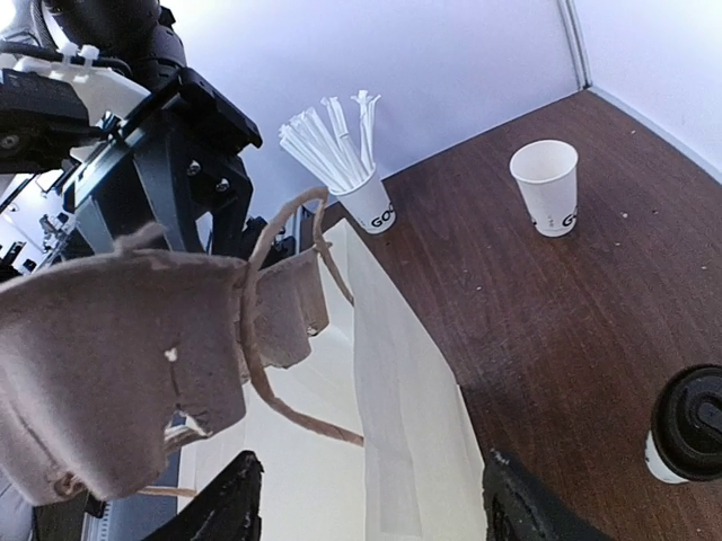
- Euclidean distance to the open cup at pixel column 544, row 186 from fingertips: 417 mm
